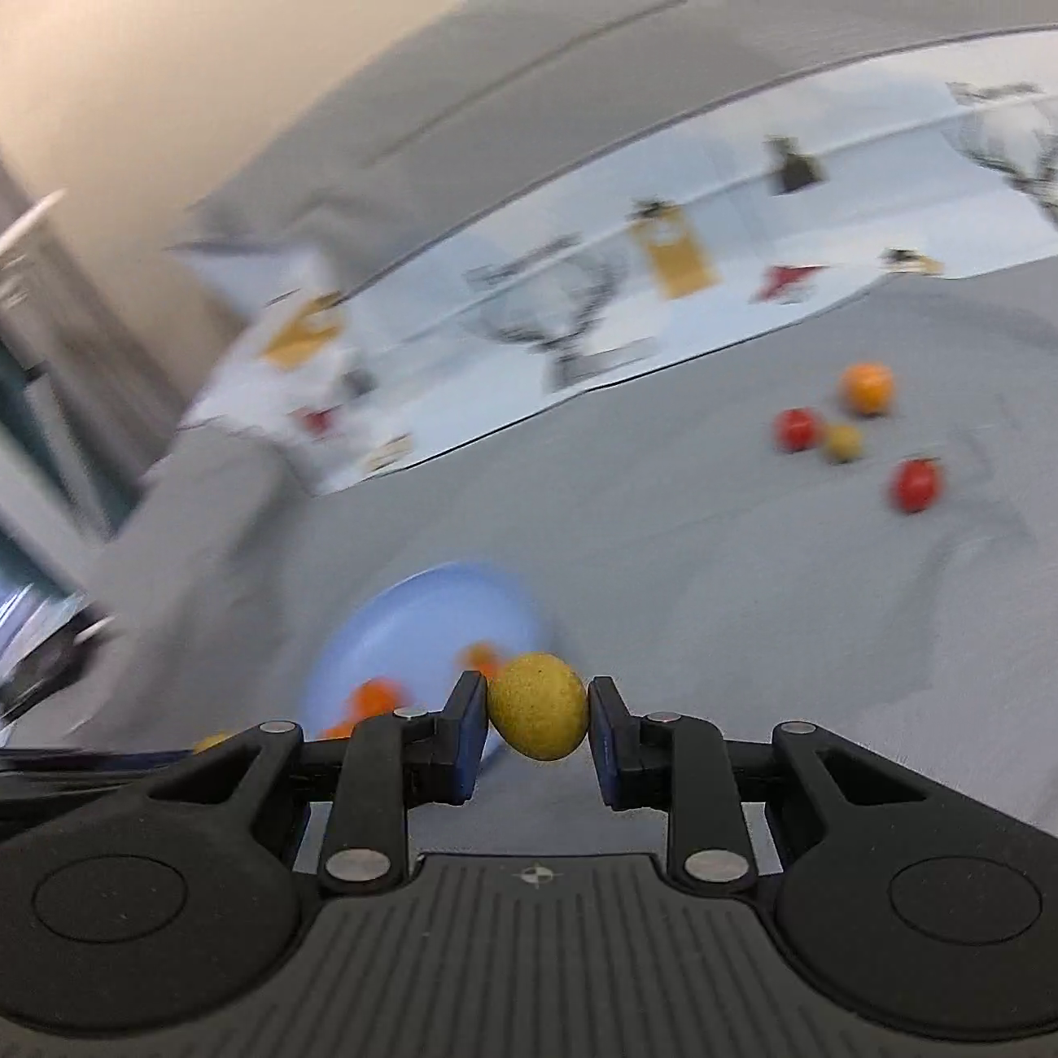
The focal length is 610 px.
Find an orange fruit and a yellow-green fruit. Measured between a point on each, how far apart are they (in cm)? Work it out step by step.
Orange fruit: pixel (867, 383), depth ≈ 37.7 cm
Yellow-green fruit: pixel (537, 696), depth ≈ 13.0 cm
Offset across the image ≈ 27.6 cm
Depth offset = 37.7 - 13.0 = 24.7 cm
Straight-line distance = √(offset across the image² + depth offset²) = √(27.6² + 24.7²) = 37.0 cm
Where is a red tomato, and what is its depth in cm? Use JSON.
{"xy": [917, 483], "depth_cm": 31.4}
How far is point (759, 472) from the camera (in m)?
0.411
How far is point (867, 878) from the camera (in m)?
0.050
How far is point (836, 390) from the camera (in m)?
0.424
